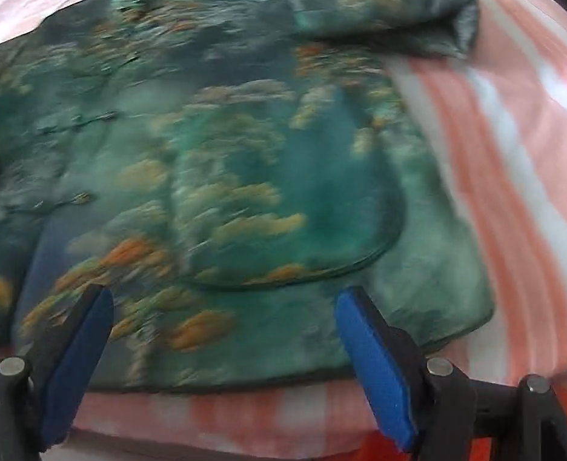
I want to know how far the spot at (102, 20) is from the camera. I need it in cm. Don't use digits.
Forty-three centimetres

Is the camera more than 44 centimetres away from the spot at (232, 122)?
No

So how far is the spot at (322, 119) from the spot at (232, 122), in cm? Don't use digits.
Six centimetres

